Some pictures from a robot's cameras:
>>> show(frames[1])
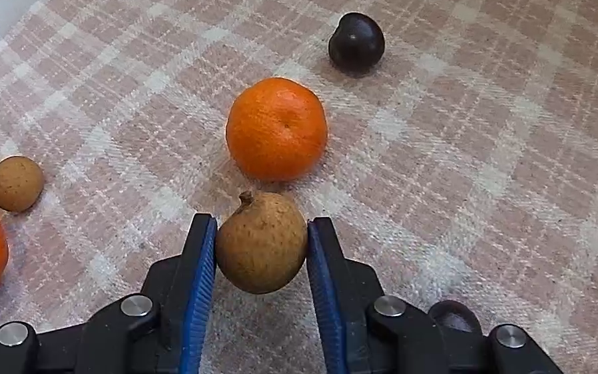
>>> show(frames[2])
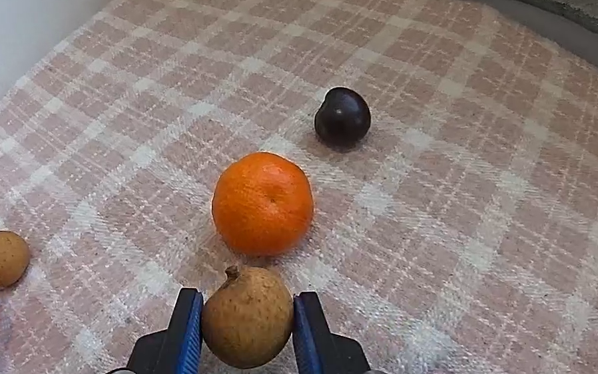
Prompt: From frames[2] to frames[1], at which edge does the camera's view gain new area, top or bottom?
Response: bottom

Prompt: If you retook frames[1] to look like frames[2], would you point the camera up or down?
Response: up

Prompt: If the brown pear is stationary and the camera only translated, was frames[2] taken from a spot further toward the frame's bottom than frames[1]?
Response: no

